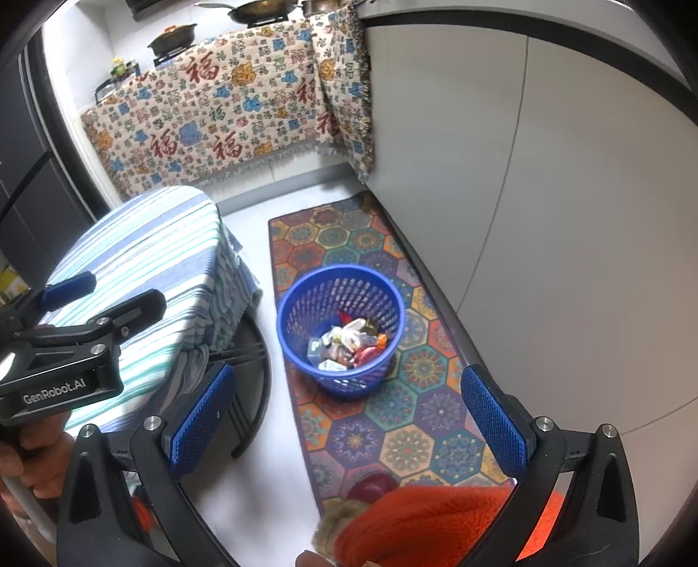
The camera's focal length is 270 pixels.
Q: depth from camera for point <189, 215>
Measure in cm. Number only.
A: 43.3
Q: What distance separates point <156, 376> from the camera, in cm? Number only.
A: 22.6
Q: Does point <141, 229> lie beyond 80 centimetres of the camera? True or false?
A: False
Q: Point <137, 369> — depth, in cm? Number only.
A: 22.4
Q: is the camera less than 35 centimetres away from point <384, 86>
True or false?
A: False
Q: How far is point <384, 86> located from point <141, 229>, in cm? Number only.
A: 66.4
